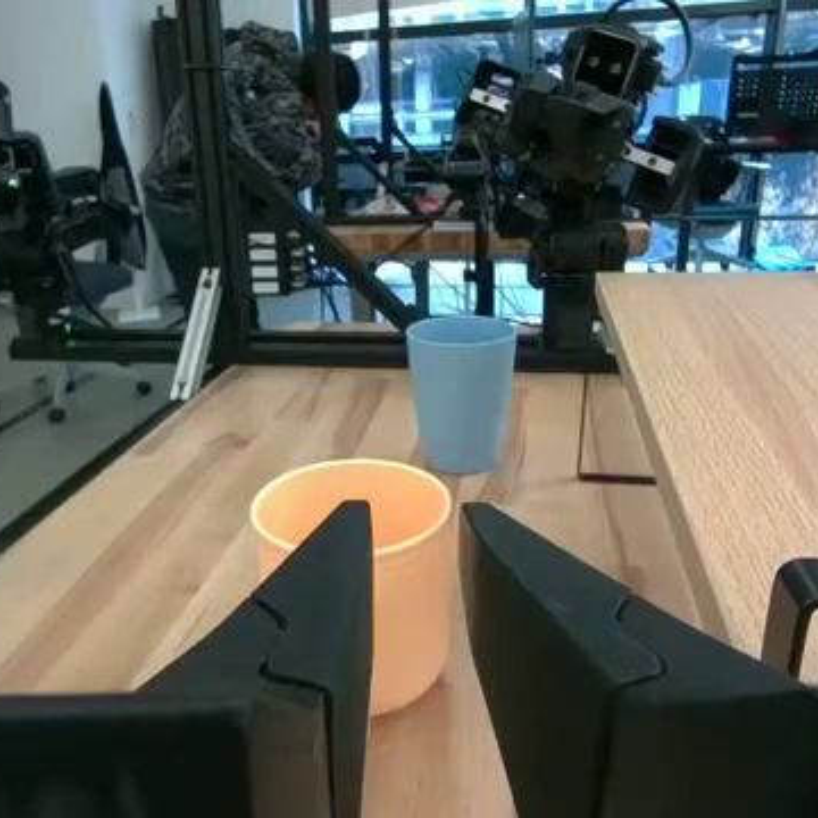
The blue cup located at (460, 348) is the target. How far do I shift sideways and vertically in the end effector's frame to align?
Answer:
You'd move 0.053 m to the right and 0.082 m down.
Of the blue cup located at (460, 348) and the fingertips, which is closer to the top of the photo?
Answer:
The blue cup located at (460, 348) is closer to the top edge than the fingertips.
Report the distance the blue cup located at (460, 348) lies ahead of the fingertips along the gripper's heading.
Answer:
Approx. 0.380 m.
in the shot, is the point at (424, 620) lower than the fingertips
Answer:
Yes.
